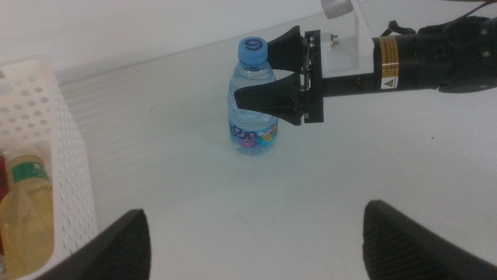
the tea bottle @ (27, 214) lateral side vs the fingertips:
left
the tea bottle @ (27, 214) ahead of fingertips along the approach axis:
20.1 centimetres
